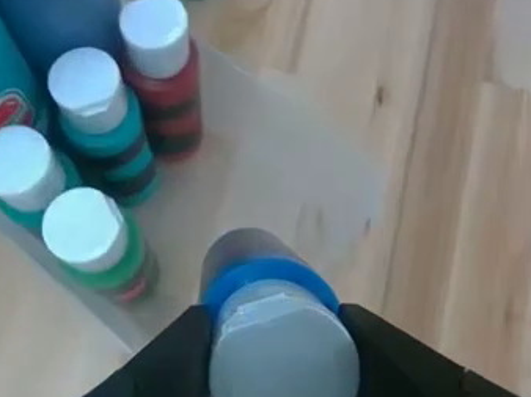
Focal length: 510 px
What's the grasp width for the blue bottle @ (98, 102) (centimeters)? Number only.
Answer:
3
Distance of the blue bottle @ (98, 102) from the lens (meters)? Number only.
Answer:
0.19
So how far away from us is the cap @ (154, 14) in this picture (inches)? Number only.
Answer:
8
